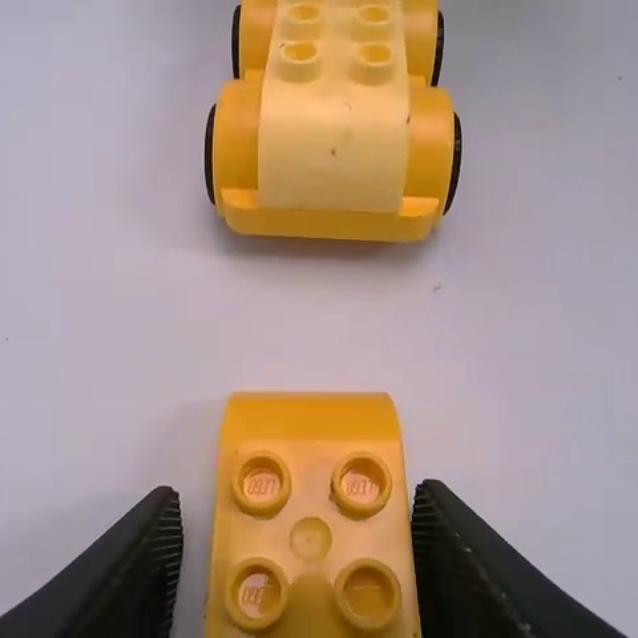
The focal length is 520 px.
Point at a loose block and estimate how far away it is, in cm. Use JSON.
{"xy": [311, 540], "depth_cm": 8.0}
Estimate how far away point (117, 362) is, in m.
0.121
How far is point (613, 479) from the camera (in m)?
0.106
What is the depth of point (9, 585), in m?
0.096
